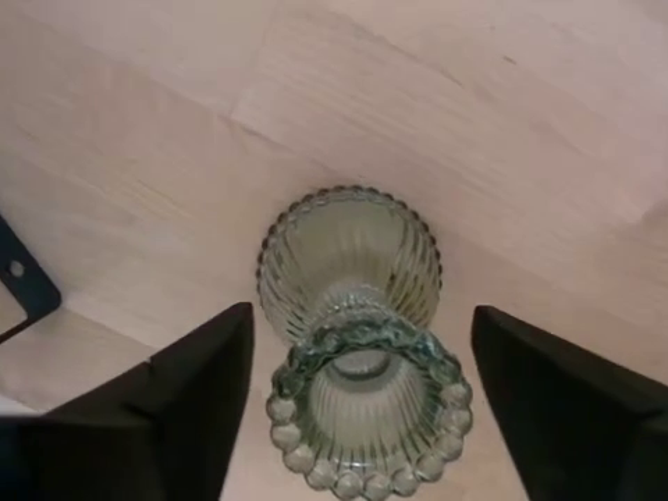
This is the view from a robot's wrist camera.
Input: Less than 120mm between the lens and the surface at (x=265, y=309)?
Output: no
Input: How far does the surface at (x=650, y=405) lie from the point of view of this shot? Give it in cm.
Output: 6.2cm
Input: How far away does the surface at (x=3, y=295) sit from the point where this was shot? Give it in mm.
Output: 172mm
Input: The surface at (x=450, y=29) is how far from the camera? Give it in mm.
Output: 154mm
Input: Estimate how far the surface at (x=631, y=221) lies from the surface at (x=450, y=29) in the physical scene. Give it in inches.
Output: 3.8in
